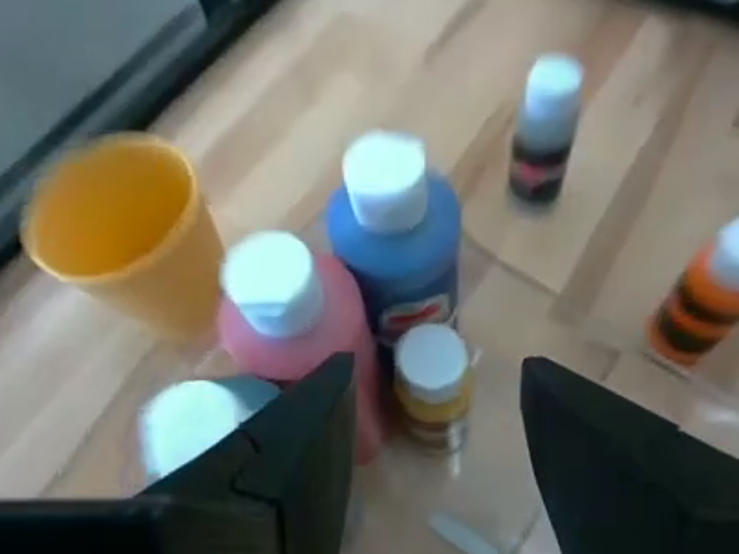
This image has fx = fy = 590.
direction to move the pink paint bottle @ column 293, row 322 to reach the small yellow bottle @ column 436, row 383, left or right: right
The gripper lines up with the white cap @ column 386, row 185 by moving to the left.
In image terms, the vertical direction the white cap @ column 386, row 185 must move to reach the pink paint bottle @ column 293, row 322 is down.
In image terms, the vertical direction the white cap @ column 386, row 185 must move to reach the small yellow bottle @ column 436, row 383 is down.
